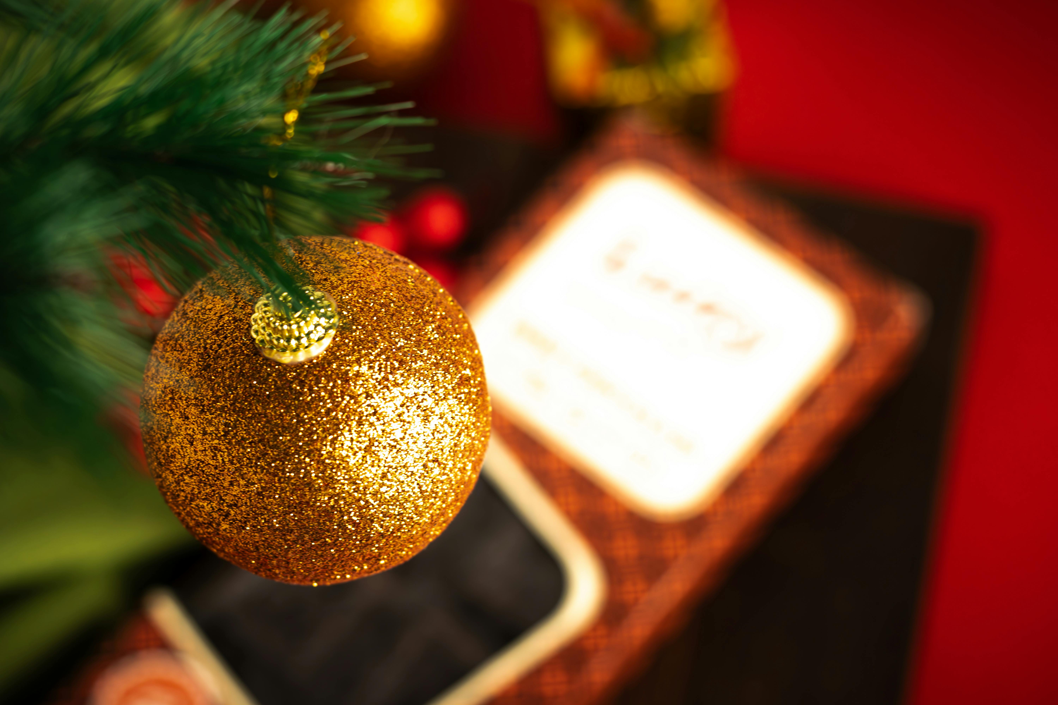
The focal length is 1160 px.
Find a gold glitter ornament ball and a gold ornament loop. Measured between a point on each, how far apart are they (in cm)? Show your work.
Gold glitter ornament ball: pixel (318, 421), depth ≈ 20.5 cm
Gold ornament loop: pixel (293, 328), depth ≈ 20.1 cm
Gap in the image plane ≈ 1.7 cm
Depth gap = 20.5 − 20.1 = 0.4 cm
Straight-line distance = √(gap in the image plane² + depth gap²) = √(1.7² + 0.4²) = 1.7 cm
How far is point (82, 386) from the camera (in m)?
0.20
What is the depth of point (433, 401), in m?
0.21
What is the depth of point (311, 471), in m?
0.21
